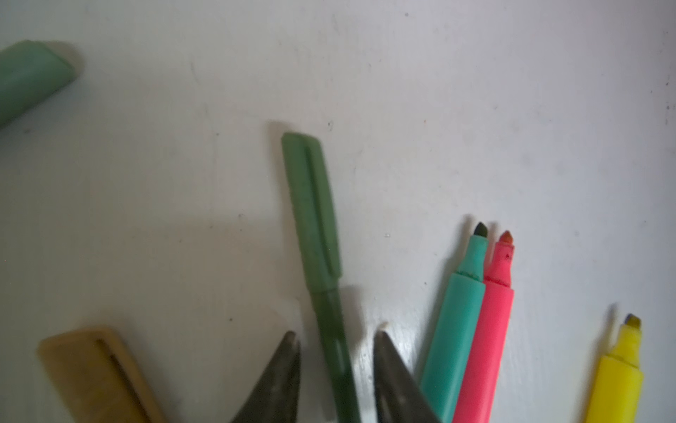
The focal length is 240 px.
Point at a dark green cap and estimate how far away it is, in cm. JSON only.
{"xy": [312, 208], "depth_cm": 9.5}
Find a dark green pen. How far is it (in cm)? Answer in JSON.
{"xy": [332, 341], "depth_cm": 9.6}
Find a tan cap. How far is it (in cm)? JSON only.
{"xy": [94, 369], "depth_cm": 7.6}
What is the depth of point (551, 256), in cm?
12.9
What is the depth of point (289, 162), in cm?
9.6
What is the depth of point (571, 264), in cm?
13.3
